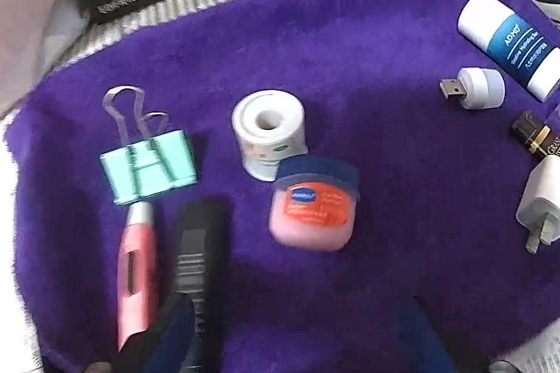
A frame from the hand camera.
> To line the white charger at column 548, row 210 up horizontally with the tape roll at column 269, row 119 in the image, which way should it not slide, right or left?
right
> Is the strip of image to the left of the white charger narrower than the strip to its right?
no
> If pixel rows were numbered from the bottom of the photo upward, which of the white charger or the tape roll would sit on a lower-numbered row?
the white charger
